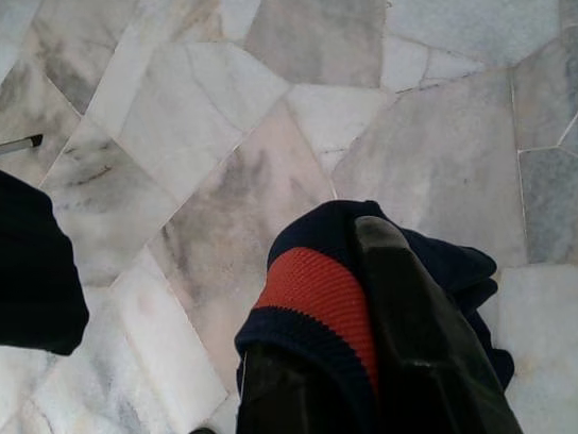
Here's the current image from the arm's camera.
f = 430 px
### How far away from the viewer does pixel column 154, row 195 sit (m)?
About 0.852 metres.

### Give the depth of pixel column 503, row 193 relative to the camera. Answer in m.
About 0.659 metres.

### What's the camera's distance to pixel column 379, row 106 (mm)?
About 755 millimetres.

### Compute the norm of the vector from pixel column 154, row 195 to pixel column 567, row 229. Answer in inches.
About 27.7 inches.

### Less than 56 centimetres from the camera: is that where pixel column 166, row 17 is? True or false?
False.

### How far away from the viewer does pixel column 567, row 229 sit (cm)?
About 62.1 centimetres.

